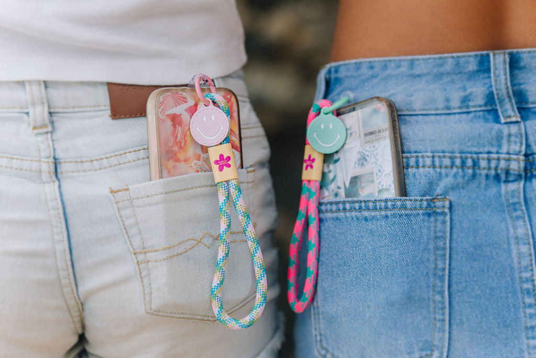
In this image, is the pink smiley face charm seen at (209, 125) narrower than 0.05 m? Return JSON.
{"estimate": true}
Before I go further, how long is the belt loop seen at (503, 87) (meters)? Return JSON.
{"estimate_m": 0.060}
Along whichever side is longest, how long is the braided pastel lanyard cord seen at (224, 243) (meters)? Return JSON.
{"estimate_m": 0.194}
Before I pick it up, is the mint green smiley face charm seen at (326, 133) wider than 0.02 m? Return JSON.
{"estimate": true}
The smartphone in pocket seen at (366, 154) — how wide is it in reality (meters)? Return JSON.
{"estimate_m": 0.067}
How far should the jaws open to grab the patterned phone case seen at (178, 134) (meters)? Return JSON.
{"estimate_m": 0.090}
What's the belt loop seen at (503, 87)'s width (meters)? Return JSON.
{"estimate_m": 0.014}
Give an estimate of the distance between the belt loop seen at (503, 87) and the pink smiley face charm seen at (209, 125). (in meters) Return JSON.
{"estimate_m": 0.246}
